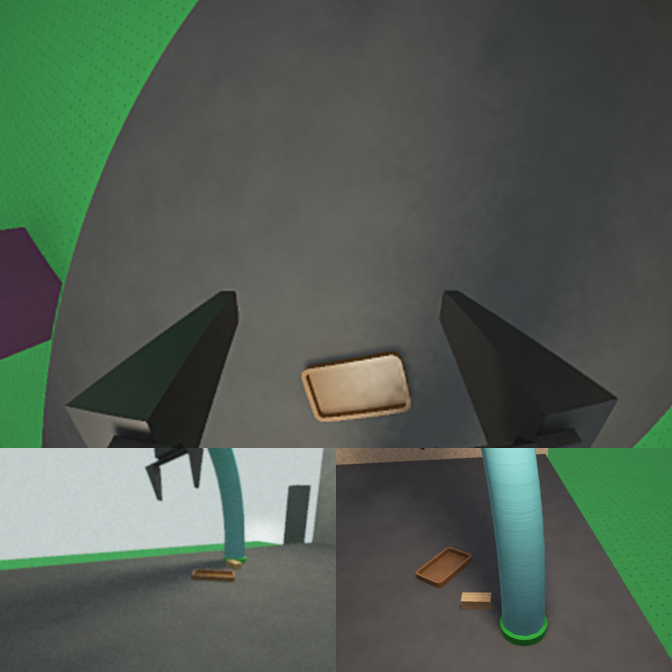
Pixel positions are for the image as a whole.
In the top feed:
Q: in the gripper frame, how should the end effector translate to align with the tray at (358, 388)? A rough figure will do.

Adjust 0.03m right and 0.22m down.

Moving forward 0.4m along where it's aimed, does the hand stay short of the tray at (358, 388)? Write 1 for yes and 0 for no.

0

